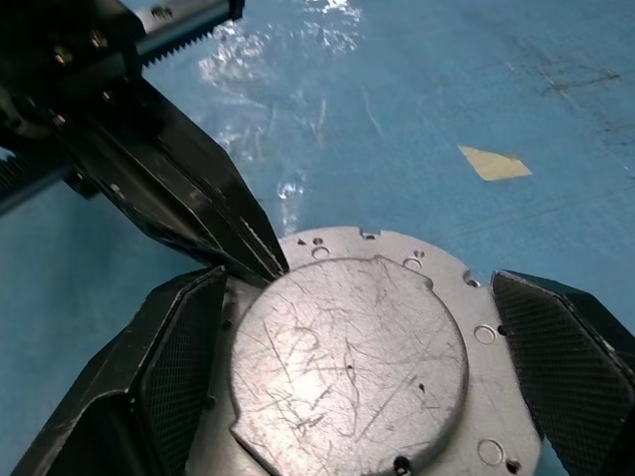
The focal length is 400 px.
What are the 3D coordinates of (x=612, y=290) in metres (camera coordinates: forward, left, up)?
(0.156, -0.117, -0.021)

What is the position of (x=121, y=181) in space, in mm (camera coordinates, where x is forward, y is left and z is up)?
(107, 53, 15)

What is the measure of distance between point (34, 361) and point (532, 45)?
0.341m

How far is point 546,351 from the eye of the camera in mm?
78

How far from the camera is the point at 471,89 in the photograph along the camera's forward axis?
244 millimetres

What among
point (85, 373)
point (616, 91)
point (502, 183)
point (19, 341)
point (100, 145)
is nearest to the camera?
point (85, 373)

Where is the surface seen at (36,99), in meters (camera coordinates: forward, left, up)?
(0.098, 0.071, 0.035)

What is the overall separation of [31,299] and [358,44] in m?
0.251

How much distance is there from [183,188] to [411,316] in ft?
0.223

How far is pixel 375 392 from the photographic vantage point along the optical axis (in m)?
0.079

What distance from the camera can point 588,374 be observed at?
6.6 centimetres

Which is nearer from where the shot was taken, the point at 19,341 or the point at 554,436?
the point at 554,436

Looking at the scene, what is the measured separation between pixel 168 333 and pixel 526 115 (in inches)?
9.09

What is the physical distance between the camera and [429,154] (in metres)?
0.208

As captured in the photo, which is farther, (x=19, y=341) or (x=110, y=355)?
(x=19, y=341)

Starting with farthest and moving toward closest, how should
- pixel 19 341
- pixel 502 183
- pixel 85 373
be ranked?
pixel 502 183, pixel 19 341, pixel 85 373

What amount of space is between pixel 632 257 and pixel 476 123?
0.102 meters

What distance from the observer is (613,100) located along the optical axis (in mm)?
232

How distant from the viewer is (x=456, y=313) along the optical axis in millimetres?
96

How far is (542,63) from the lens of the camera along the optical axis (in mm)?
260

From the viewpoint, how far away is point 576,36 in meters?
0.282

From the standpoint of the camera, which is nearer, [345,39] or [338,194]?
[338,194]

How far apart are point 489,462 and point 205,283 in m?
0.068
